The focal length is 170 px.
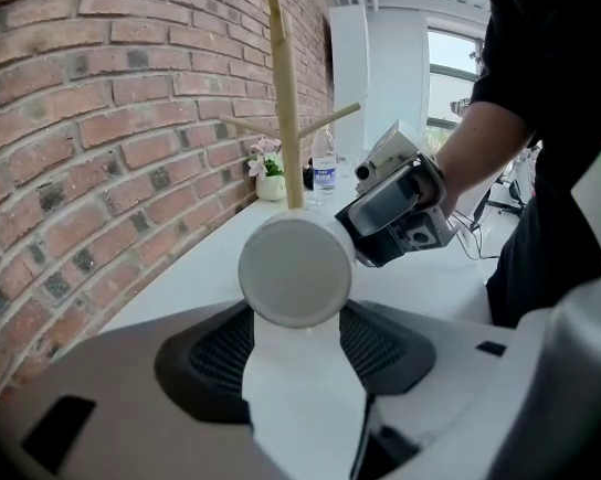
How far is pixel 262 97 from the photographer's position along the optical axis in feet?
1.456

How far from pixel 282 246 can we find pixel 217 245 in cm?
34.5

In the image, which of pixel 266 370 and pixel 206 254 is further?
pixel 206 254

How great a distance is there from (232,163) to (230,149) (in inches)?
1.62

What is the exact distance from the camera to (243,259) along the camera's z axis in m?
0.076

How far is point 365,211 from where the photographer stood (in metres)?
0.119

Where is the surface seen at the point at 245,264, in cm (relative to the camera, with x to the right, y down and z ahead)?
(-2.5, 1.2, 7.6)

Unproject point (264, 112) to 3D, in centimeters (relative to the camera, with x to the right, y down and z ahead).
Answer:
(-12.6, -44.7, 47.8)

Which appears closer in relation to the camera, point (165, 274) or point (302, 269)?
point (302, 269)

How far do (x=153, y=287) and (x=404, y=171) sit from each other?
1.454ft

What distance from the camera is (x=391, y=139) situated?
0.148 metres

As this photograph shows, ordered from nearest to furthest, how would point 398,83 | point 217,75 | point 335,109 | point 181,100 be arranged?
point 181,100 < point 217,75 < point 335,109 < point 398,83

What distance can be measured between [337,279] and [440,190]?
153 millimetres

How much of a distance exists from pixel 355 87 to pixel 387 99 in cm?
132.6

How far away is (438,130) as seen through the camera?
1.927m

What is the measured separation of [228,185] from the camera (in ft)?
1.408

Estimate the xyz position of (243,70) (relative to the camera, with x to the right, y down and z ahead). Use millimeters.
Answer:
(-167, -493, 328)

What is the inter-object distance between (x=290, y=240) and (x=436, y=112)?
340.2cm

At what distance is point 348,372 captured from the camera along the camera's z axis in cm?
16.9

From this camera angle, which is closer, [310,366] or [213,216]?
[310,366]

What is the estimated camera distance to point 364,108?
0.991 m

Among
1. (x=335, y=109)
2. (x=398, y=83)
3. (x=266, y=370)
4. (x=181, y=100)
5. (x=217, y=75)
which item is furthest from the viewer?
(x=398, y=83)

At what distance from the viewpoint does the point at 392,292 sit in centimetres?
24.4
